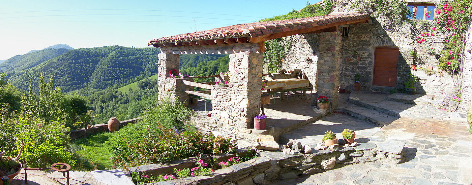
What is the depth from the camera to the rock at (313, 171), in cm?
519.9
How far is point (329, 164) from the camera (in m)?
5.246
